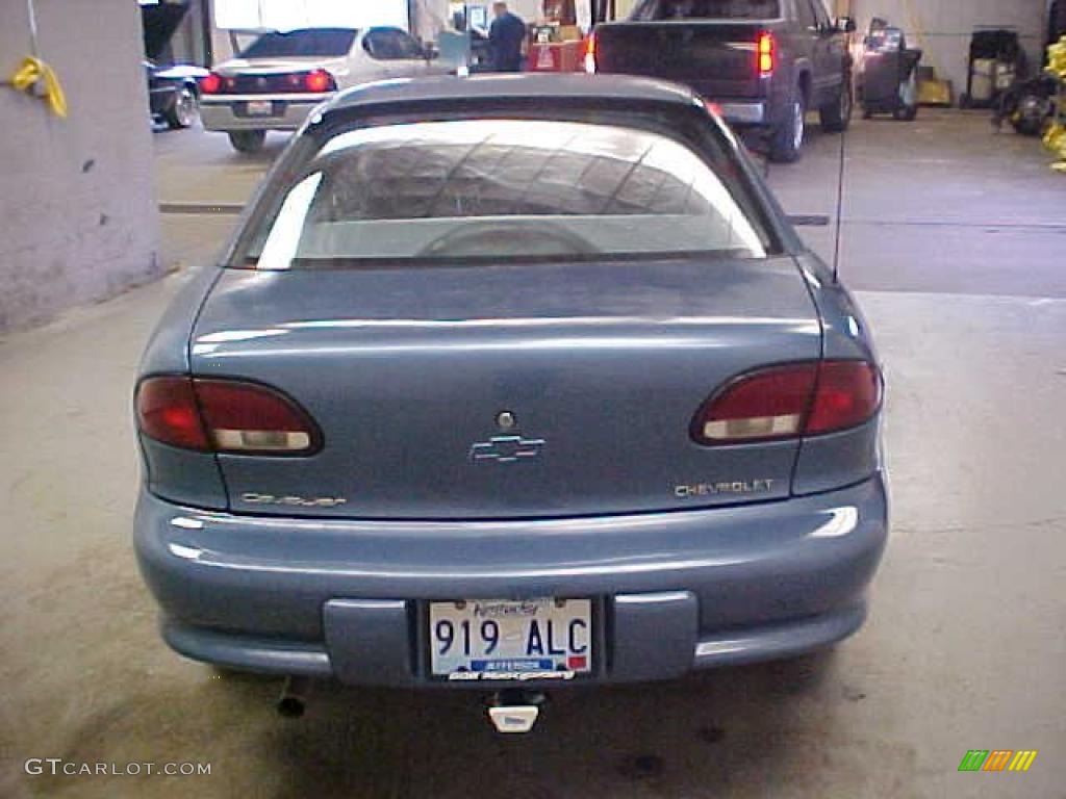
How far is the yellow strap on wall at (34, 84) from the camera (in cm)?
616.0
